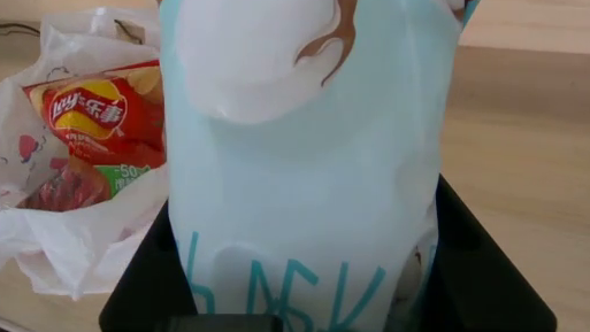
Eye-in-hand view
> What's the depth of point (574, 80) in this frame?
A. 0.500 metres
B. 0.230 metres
A
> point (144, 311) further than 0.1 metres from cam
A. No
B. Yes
A
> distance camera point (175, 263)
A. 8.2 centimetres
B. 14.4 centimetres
A
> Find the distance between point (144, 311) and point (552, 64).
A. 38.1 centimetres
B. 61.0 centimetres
B
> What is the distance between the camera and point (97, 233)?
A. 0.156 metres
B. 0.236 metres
B
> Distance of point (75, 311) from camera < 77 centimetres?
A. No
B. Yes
B
